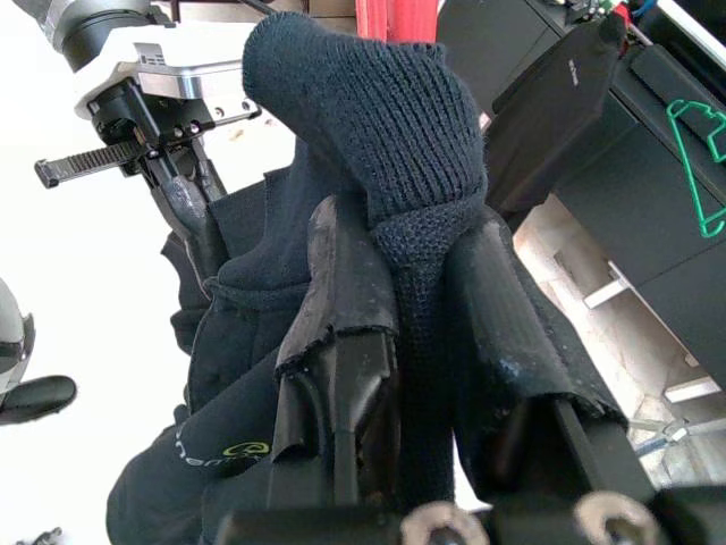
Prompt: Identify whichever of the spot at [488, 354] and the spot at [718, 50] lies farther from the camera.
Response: The spot at [718, 50]

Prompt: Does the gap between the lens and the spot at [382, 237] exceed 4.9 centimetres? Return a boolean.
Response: True

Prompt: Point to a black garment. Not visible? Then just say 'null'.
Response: [374, 149]

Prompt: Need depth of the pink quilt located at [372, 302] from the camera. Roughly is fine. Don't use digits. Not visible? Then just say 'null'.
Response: null

